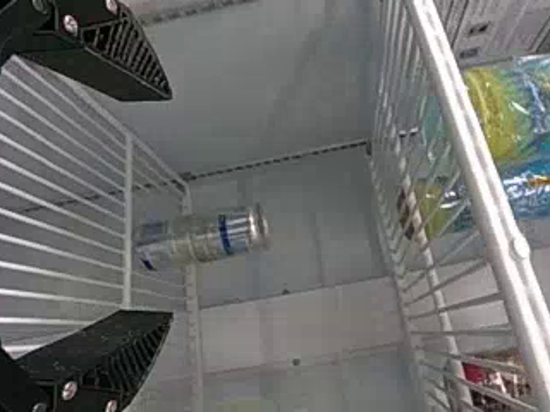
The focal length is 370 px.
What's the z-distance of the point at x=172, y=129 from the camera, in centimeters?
44.8 centimeters
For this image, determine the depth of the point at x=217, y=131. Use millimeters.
461 millimeters
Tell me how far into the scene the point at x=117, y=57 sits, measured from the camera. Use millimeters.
141 millimeters
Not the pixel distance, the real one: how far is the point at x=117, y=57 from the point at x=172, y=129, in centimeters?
31.5 centimeters
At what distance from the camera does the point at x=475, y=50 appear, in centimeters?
37.1 centimeters
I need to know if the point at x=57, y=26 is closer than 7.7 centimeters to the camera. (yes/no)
no
